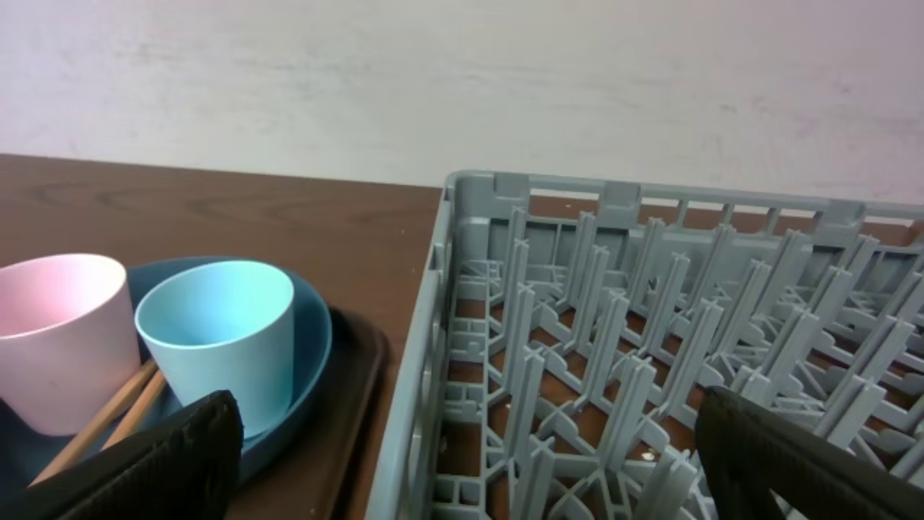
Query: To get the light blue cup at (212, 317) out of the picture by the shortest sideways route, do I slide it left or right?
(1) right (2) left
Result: 2
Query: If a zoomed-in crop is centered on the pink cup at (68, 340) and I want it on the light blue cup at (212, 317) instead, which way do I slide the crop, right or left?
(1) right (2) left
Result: 1
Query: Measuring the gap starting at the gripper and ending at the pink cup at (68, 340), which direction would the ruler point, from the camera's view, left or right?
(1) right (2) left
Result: 2
